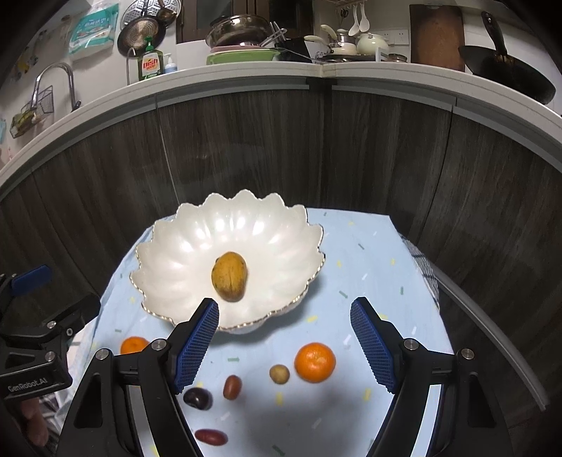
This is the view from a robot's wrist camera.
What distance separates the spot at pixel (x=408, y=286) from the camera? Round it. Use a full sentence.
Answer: The depth at the spot at pixel (x=408, y=286) is 0.29m.
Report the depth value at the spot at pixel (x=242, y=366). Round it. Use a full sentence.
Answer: The spot at pixel (x=242, y=366) appears at a camera distance of 0.22m.
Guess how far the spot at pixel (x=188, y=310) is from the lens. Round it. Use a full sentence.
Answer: The range from the camera to the spot at pixel (x=188, y=310) is 0.27m.
